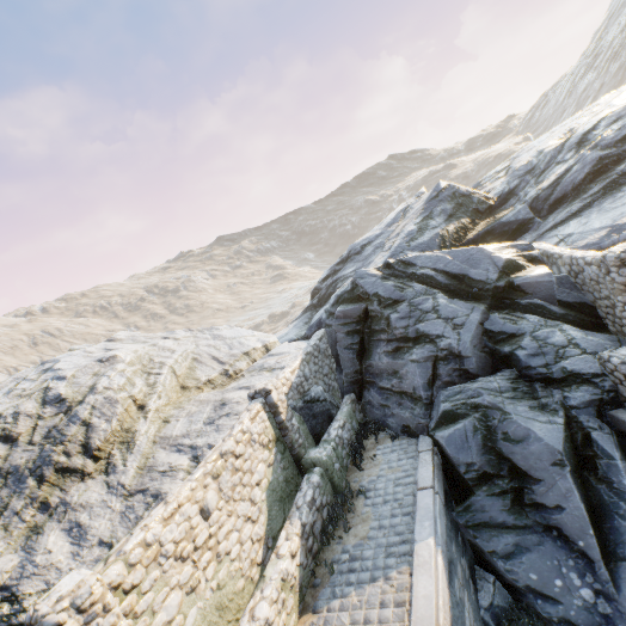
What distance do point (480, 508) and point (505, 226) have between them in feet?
38.9

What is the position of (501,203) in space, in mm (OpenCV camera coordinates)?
(9442, -5499, 19256)

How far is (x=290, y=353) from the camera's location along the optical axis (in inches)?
634

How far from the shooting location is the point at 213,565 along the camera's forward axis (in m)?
6.68

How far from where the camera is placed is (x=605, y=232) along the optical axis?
1210 centimetres

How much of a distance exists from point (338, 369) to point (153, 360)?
27.1ft

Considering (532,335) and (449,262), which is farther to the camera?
(449,262)

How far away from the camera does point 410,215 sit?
746 inches

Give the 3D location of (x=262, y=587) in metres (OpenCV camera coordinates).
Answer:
(-0.88, 4.75, 6.70)

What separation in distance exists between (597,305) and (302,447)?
335 inches

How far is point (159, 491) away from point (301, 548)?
393 centimetres

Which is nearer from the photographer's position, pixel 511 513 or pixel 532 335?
pixel 511 513

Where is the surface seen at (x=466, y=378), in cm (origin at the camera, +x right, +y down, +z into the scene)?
(399, 169, 1004)

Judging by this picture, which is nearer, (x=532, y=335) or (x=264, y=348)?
(x=532, y=335)

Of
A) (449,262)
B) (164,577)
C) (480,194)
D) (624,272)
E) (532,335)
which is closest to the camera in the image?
(164,577)

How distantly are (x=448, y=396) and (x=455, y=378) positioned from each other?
54cm

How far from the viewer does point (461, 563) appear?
326 inches

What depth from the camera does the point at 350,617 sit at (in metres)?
6.50

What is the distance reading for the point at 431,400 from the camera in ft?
34.2

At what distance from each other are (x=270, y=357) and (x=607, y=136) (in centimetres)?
1663

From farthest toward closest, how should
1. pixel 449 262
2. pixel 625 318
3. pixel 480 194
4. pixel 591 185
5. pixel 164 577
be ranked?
1. pixel 480 194
2. pixel 591 185
3. pixel 449 262
4. pixel 625 318
5. pixel 164 577

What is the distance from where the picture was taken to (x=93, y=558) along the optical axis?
803 cm

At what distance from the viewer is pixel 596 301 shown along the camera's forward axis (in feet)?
32.5
